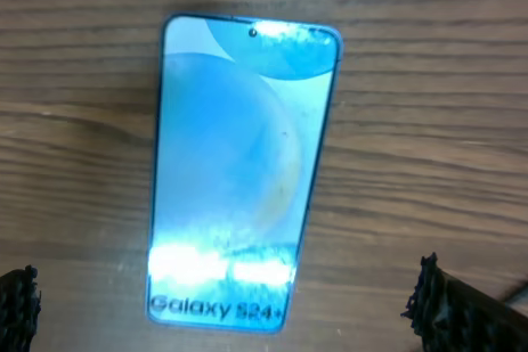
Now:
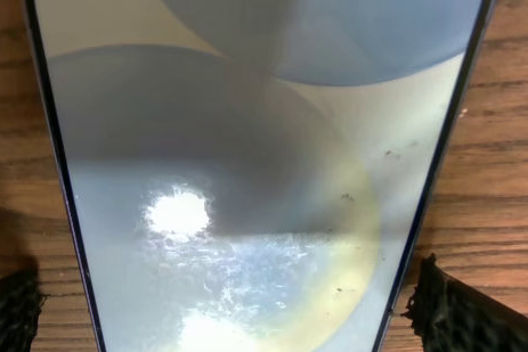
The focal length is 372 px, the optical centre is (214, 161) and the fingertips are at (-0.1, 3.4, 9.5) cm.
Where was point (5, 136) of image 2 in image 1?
[133, 90]
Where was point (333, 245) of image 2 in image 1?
[279, 161]
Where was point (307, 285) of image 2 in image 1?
[266, 185]
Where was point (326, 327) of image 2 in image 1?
[277, 211]
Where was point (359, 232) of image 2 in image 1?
[291, 155]
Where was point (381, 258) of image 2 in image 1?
[302, 171]
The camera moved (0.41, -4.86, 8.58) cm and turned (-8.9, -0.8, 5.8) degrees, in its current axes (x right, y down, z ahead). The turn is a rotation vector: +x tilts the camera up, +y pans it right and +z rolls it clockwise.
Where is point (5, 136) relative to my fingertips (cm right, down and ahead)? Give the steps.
In image 1: (133, 90)
Lens distortion: small
Without the rotation = (133, 90) rotated by (8.9, 0.8, -5.8) degrees = (125, 37)
Parallax in x = 125 - 5 = 120 px
Pixels from centre = 125 - 214 = -89 px
Depth = (focal length * move right - pixels from centre * move ahead) / parallax = (372 * 0.41 - (-89) * 8.58) / 120 = (152.52 - (-763.62)) / 120 = 916.14 / 120 = 7.6 cm
Right of the camera = (x - centre x) * depth / focal length = (5 - 214) * 7.6 / 372 = -4.3 cm
Down from the camera = (y - centre y) * depth / focal length = (136 - 161) * 7.6 / 372 = -0.5 cm
Offset = (right, down, depth) - fingertips = (-4.3, -0.5, 7.6) - (-0.1, 3.4, 9.5) = (-4.2, -3.9, -1.9) cm
Between the fingers? no
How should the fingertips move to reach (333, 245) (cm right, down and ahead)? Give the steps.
In image 1: (279, 161)
Lens distortion: small
Without the rotation = (279, 161) rotated by (8.9, 0.8, -5.8) degrees = (282, 96)
Parallax in y = 96 - 245 = -149 px
Pixels from centre = 96 - 161 = -65 px
Depth = (focal length * move down - pixels from centre * move ahead) / parallax = (372 * (-4.86) - (-65) * 8.58) / (-149) = (-1807.92 - (-557.7)) / (-149) = -1250.22 / (-149) = 8.4 cm
Right of the camera = (x - centre x) * depth / focal length = (333 - 214) * 8.4 / 372 = 2.7 cm
Down from the camera = (y - centre y) * depth / focal length = (245 - 161) * 8.4 / 372 = 1.9 cm
Offset = (right, down, depth) - fingertips = (2.7, 1.9, 8.4) - (-0.1, 3.4, 9.5) = (2.8, -1.5, -1.1) cm
Between the fingers? no
